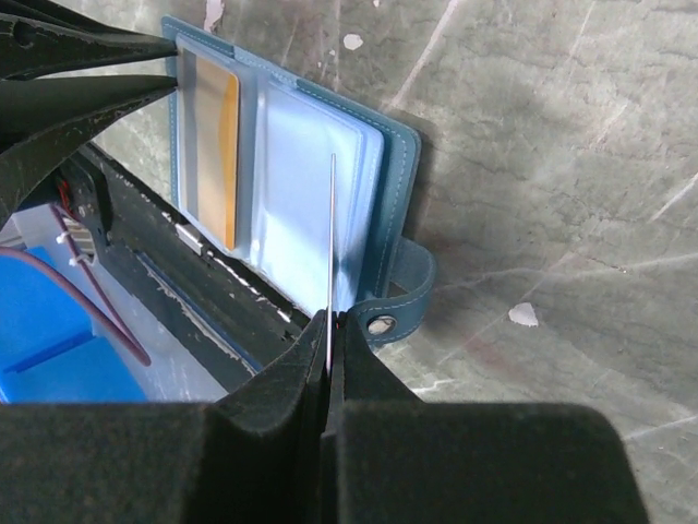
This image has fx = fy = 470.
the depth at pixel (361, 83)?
0.162 meters
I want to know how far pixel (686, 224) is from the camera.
0.111 meters
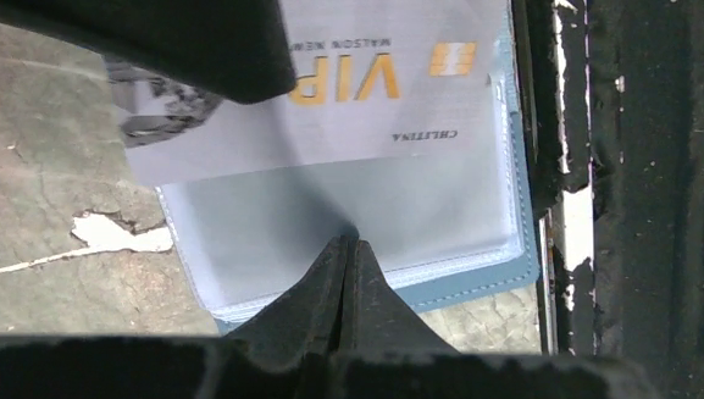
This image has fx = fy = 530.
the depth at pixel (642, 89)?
0.154 meters
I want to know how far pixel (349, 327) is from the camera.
0.085 meters
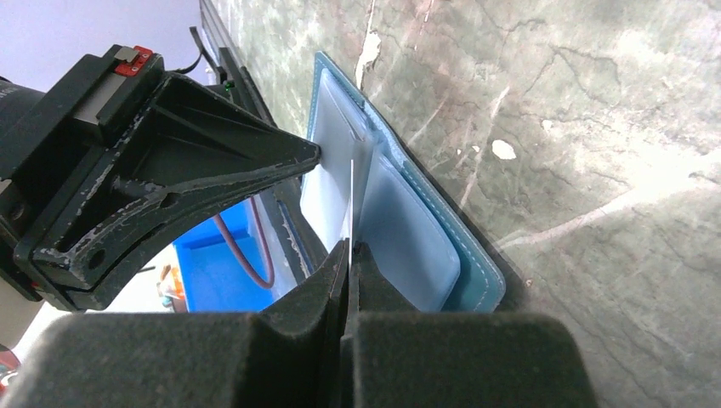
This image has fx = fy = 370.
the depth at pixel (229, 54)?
0.451 meters
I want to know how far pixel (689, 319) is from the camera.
0.070 meters
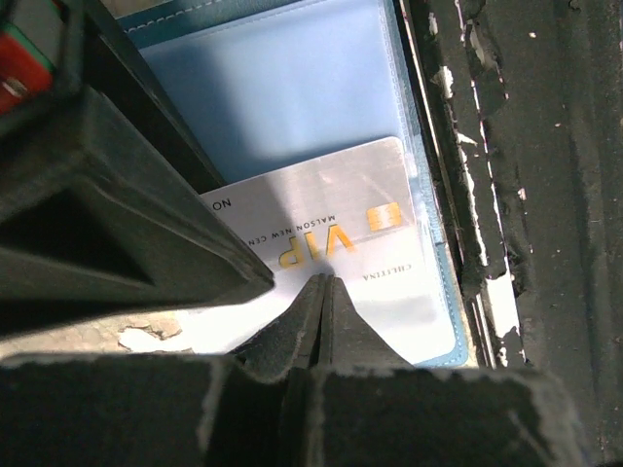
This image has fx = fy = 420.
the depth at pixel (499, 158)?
0.146 meters
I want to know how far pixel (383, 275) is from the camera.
0.153 meters
